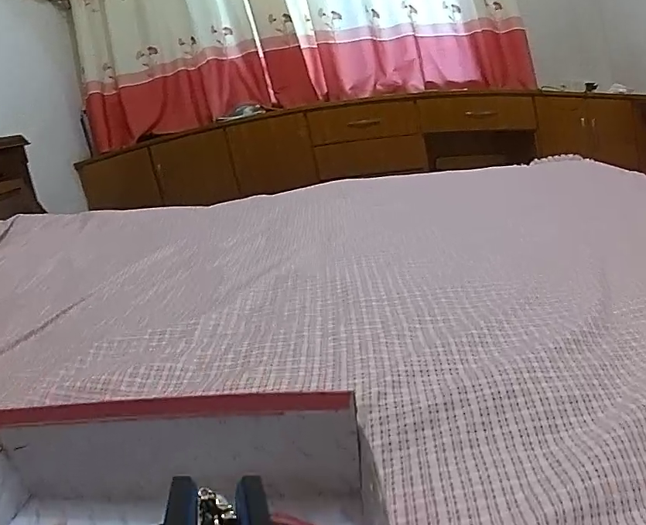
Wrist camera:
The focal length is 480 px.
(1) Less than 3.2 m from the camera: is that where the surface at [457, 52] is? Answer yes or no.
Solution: yes
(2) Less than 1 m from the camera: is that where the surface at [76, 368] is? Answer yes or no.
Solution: yes
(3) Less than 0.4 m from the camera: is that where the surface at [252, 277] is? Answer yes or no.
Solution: no
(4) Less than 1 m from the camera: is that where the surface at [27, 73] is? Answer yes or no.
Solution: no
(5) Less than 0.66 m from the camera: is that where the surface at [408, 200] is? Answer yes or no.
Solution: no
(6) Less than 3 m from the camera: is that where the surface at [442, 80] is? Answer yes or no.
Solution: yes
